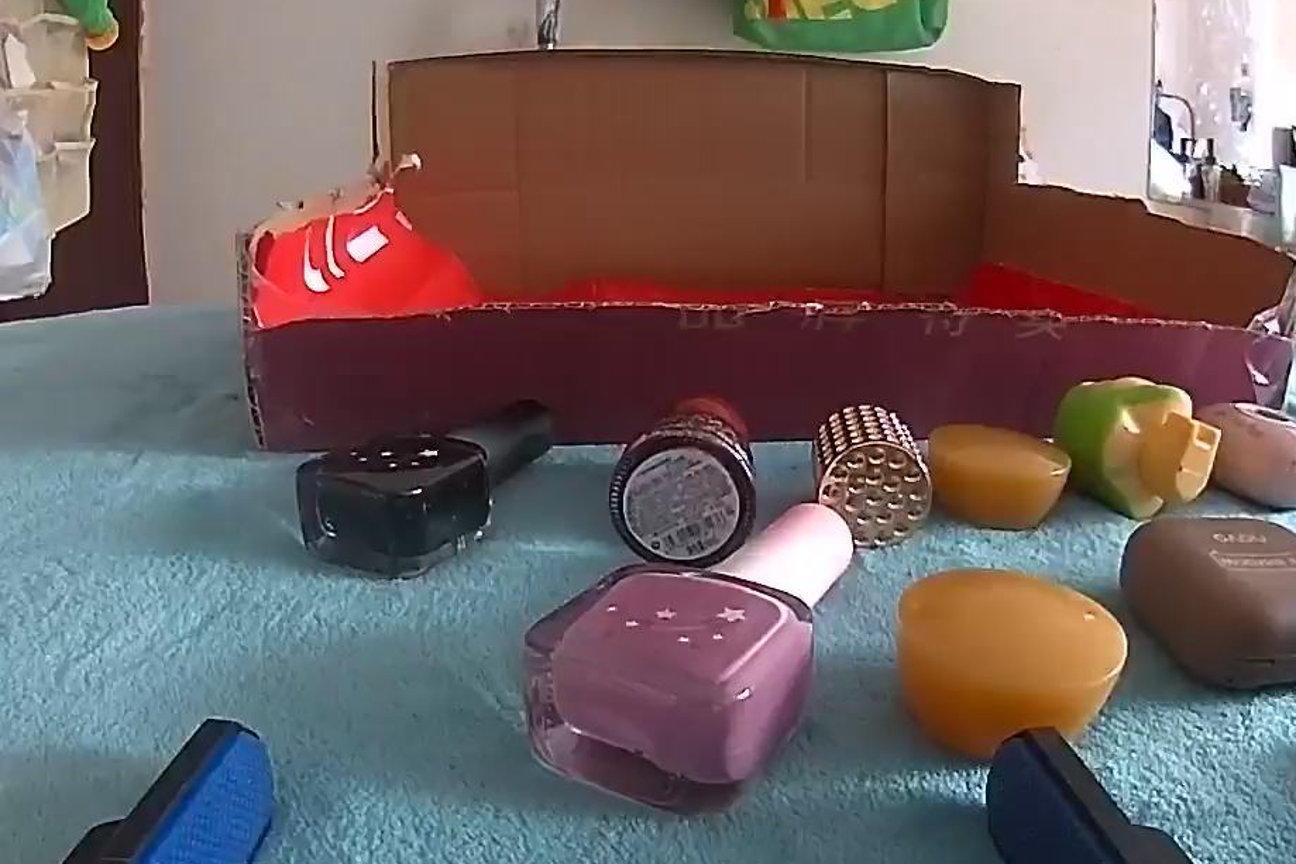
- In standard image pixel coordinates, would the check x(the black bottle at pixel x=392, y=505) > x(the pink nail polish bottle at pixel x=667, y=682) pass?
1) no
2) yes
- 1
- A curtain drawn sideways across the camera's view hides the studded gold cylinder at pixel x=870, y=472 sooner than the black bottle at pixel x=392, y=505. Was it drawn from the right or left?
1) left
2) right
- 2
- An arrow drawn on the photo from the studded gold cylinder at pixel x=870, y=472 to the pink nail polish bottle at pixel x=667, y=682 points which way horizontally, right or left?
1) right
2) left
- 2
